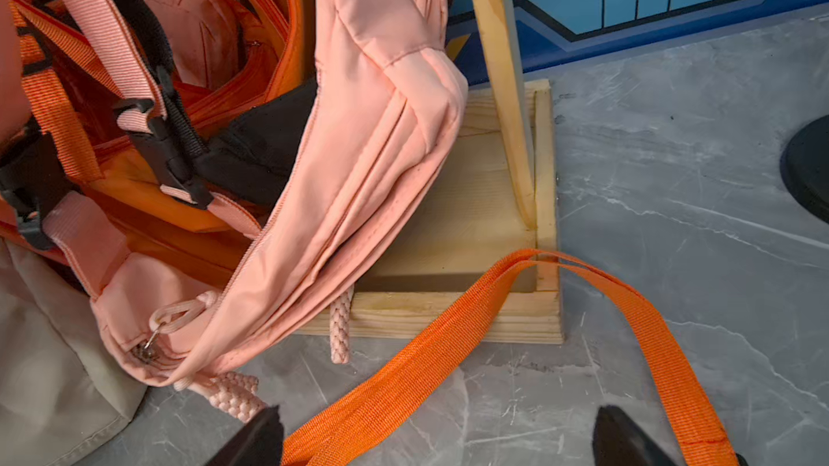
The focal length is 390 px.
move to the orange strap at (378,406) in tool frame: 44 millimetres to the left; 150 millimetres down; 123 millimetres forward
